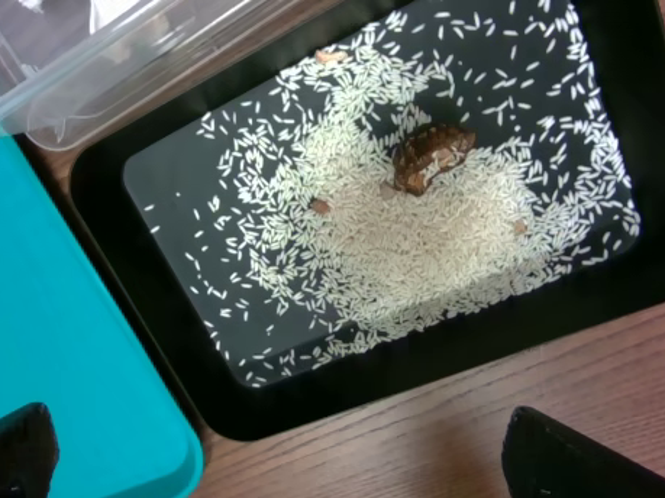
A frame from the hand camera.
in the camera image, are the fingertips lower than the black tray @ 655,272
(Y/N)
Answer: Y
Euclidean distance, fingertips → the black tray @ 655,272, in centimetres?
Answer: 23.9 centimetres
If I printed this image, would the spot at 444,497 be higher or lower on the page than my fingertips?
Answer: lower
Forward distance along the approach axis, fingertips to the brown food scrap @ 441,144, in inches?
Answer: 6.0 inches
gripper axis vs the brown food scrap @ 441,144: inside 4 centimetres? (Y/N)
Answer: N
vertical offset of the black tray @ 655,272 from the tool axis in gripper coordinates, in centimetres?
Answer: 3.3 centimetres down
